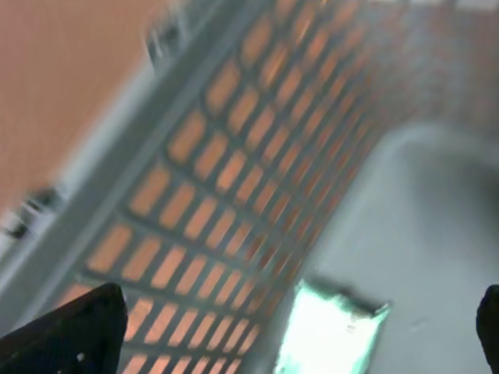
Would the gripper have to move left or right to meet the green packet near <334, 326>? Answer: Right
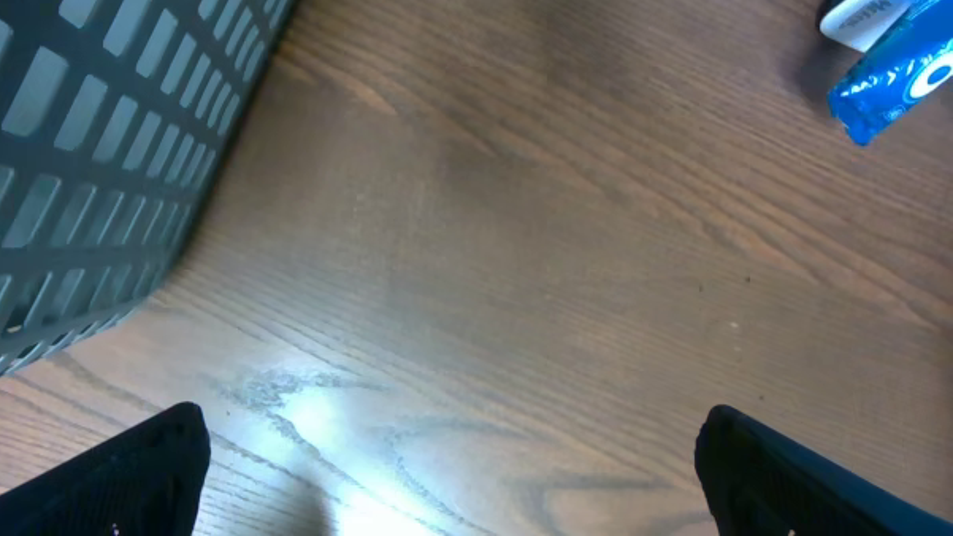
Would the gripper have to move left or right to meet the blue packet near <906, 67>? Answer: Right
